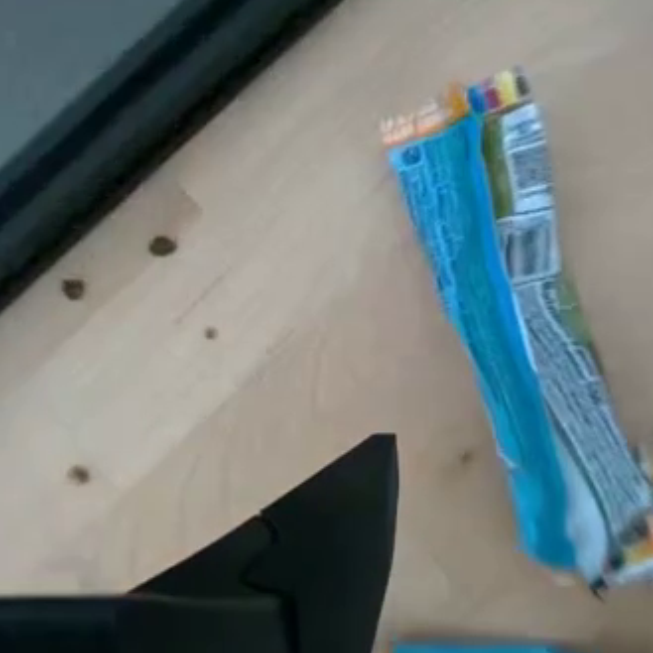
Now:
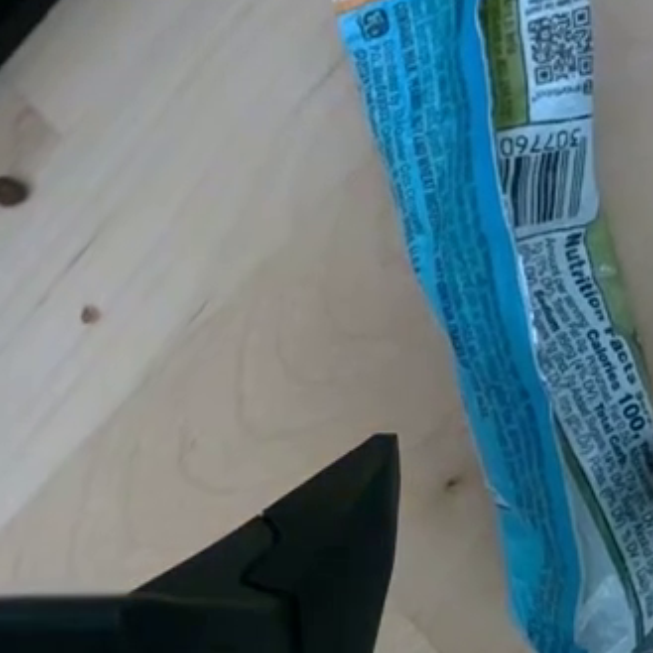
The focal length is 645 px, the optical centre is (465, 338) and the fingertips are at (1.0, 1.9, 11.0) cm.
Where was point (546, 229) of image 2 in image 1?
[530, 279]
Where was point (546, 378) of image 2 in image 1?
[537, 371]
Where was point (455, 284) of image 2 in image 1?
[473, 316]
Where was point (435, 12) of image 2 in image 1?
[451, 148]
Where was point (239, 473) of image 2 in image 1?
[309, 444]
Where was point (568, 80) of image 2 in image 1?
[537, 186]
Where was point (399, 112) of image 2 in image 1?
[430, 209]
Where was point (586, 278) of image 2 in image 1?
[556, 311]
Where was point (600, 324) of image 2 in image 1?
[568, 339]
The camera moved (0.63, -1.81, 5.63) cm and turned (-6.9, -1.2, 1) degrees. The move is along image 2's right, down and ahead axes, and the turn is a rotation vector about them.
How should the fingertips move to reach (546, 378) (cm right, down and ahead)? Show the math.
Match in image 1: (537, 371)
Lens distortion: small
With the camera's turn undone = (537, 371) rotated by (6.9, 1.2, -1) degrees = (551, 292)
Disparity in y = 292 - 378 = -86 px
Pixels from centre = 292 - 338 = -46 px
Depth = (focal length × move down - pixels from centre × move ahead) / disparity = (645 × (-1.81) - (-46) × 5.63) / (-86) = (-1167.45 - (-258.98)) / (-86) = -908.47 / (-86) = 10.6 cm
Right of the camera = (x - centre x) × depth / focal length = (546 - 465) × 10.6 / 645 = 1.3 cm
Down from the camera = (y - centre y) × depth / focal length = (378 - 338) × 10.6 / 645 = 0.7 cm
From the fingertips = (right, down, depth) - fingertips = (1.3, 0.7, 10.6) - (1.0, 1.9, 11.0) = (0.3, -1.2, -0.4) cm
Between the fingers? maybe
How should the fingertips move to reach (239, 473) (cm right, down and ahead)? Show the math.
Match in image 1: (309, 444)
Lens distortion: small
With the camera's turn undone = (309, 444) rotated by (6.9, 1.2, -1) degrees = (326, 368)
Disparity in y = 368 - 473 = -105 px
Pixels from centre = 368 - 338 = 30 px
Depth = (focal length × move down - pixels from centre × move ahead) / disparity = (645 × (-1.81) - 30 × 5.63) / (-105) = (-1167.45 - 168.9) / (-105) = -1336.35 / (-105) = 12.7 cm
Right of the camera = (x - centre x) × depth / focal length = (239 - 465) × 12.7 / 645 = -4.4 cm
Down from the camera = (y - centre y) × depth / focal length = (473 - 338) × 12.7 / 645 = 2.7 cm
From the fingertips = (right, down, depth) - fingertips = (-4.4, 2.7, 12.7) - (1.0, 1.9, 11.0) = (-5.4, 0.8, 1.7) cm
Between the fingers? no
